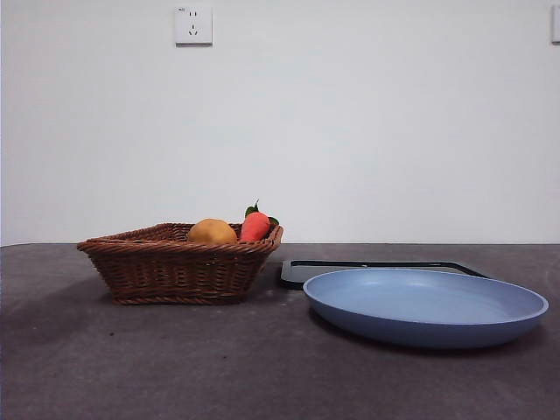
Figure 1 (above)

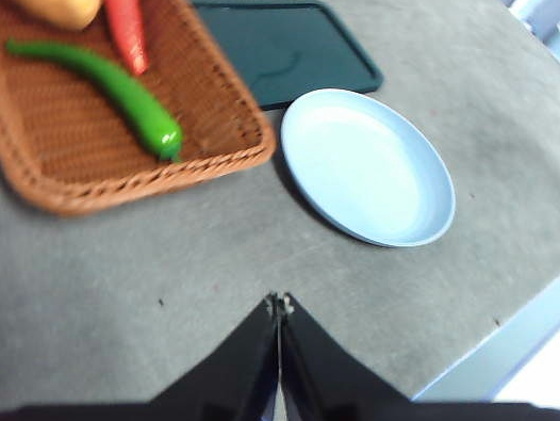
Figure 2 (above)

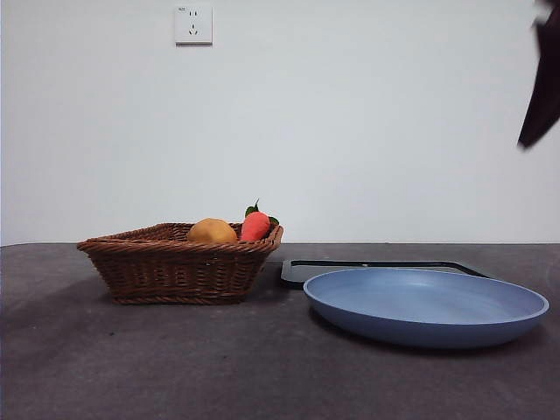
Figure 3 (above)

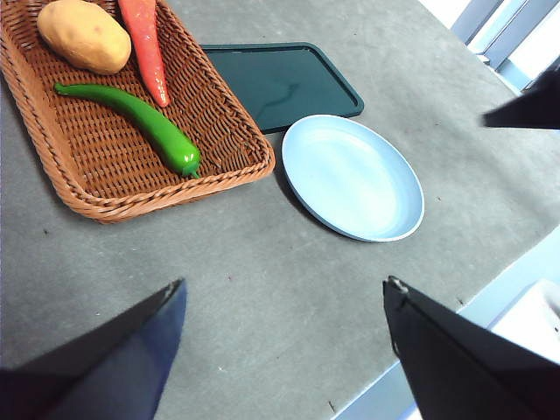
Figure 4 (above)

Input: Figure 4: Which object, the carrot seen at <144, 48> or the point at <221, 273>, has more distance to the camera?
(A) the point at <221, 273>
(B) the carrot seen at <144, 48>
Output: B
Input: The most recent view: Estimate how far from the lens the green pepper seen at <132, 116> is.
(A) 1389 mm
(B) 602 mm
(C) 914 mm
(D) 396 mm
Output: D
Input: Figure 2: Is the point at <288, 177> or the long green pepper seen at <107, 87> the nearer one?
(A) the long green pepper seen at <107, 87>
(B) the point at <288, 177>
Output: A
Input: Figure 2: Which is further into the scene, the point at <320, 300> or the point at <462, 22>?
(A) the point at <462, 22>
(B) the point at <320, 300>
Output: A
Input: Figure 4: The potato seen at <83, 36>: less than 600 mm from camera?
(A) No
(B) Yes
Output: B
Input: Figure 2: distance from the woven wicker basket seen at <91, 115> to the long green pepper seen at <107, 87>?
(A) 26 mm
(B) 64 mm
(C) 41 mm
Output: A
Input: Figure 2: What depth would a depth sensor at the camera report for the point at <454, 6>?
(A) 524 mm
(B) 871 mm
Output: B
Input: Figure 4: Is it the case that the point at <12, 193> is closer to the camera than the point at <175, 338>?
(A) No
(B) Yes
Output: A
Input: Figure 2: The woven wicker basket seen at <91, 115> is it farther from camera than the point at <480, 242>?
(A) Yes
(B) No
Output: B
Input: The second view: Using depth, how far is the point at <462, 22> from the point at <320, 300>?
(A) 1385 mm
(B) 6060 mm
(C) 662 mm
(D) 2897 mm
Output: C
